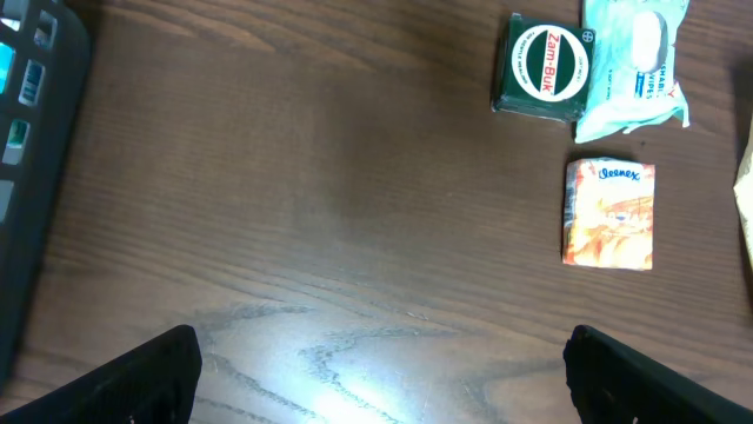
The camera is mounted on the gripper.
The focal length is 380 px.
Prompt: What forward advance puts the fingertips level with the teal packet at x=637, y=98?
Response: About 20.0 centimetres.

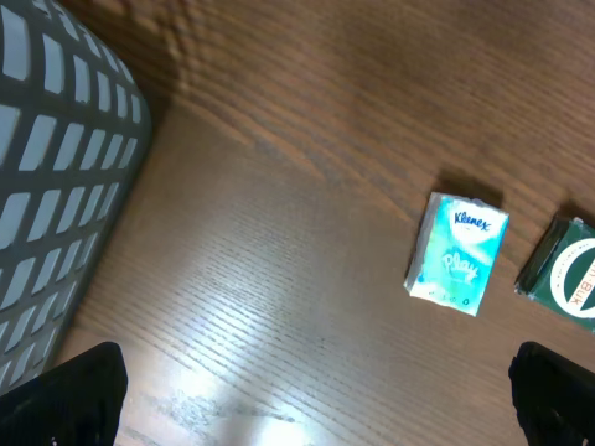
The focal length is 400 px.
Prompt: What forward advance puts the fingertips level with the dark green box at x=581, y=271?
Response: About 16.4 centimetres.

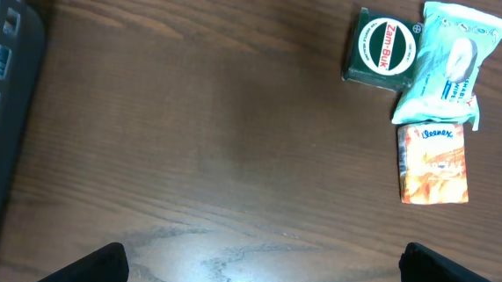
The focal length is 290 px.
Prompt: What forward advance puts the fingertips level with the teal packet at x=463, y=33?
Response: About 21.3 centimetres.

